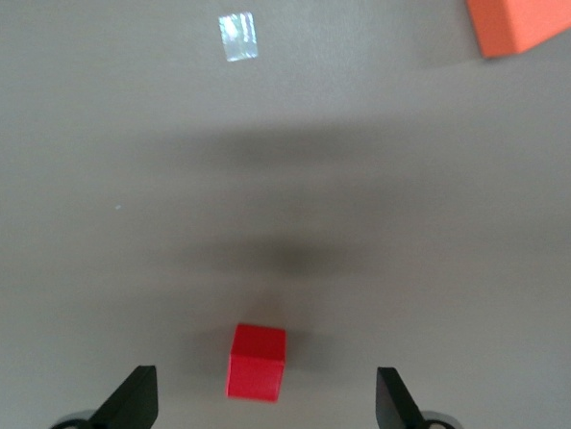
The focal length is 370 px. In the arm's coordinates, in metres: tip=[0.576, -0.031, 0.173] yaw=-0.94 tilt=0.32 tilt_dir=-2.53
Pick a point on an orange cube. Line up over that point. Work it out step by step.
Orange cube: pixel (511, 26)
Going straight down, the gripper lands at: (280, 225)
Error right in the picture ≈ 0.150 m
Error up in the picture ≈ 0.148 m
Picture right, in the arm's axes = (cos(yaw), sin(yaw)) = (cos(-0.94), sin(-0.94)) = (0.590, -0.808)
Picture up, in the arm's axes = (-sin(yaw), cos(yaw)) = (0.808, 0.590)
Move = error right × picture right + error up × picture up = 0.150 × (0.590, -0.808) + 0.148 × (0.808, 0.590) = (0.208, -0.034) m
New position = tip + move = (0.576, -0.031) + (0.208, -0.034) = (0.784, -0.065) m
Distance to move = √(0.208² + (-0.034)²) = 0.211 m
Lined up already (within 0.02 m)? 0.211 ≥ 0.02, so no
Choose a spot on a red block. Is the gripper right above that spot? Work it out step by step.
Red block: pixel (257, 361)
Going straight down, the gripper lands at: (280, 225)
Error right in the picture ≈ -0.021 m
Error up in the picture ≈ -0.107 m
Picture right, in the arm's axes = (cos(yaw), sin(yaw)) = (cos(-0.94), sin(-0.94)) = (0.590, -0.808)
Picture up, in the arm's axes = (-sin(yaw), cos(yaw)) = (0.808, 0.590)
Move = error right × picture right + error up × picture up = -0.021 × (0.590, -0.808) + (-0.107) × (0.808, 0.590) = (-0.099, -0.046) m
New position = tip + move = (0.576, -0.031) + (-0.099, -0.046) = (0.477, -0.077) m
Distance to move = √((-0.099)² + (-0.046)²) = 0.109 m
Lined up (within 0.02 m)? 0.109 ≥ 0.02, so no
